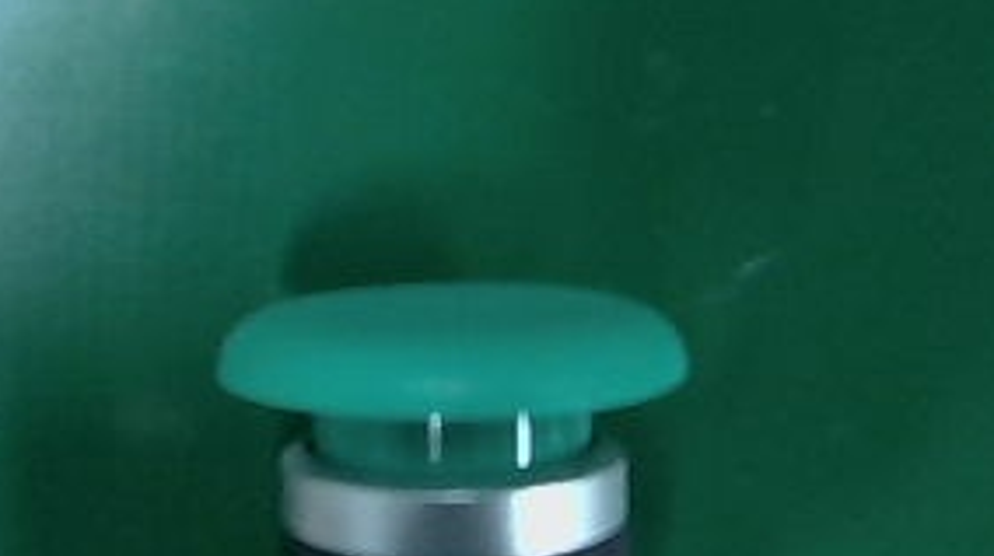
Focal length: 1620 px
A ruler laid along the green-capped button at column 439, row 375 would read about 1.6 inches.
From the image, the width of the green-capped button at column 439, row 375 is estimated at 0.7 inches.
The green-capped button at column 439, row 375 has a depth from the camera of 5.3 inches.
